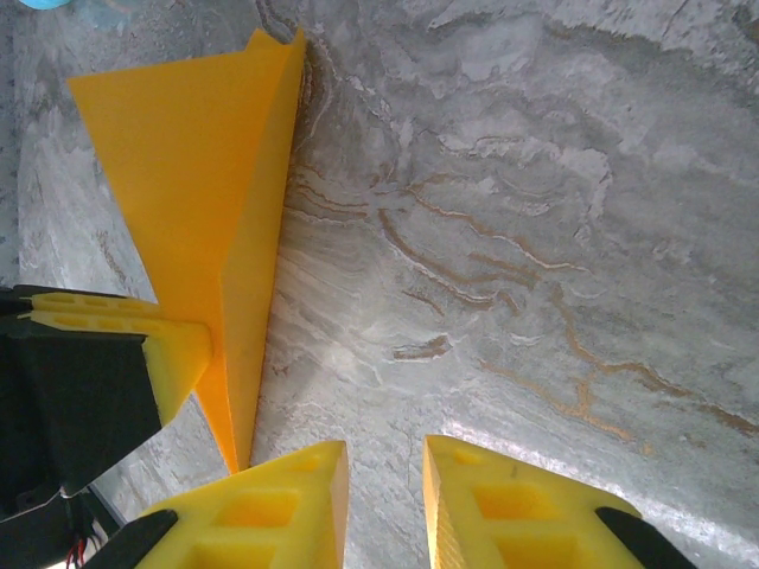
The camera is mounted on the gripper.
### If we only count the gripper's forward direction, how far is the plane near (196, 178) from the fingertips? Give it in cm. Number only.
11.3

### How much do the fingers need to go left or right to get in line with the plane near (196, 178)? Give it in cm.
7.3 left

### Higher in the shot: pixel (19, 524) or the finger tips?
the finger tips

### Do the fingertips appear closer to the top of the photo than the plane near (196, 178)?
no

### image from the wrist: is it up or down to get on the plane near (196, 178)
up

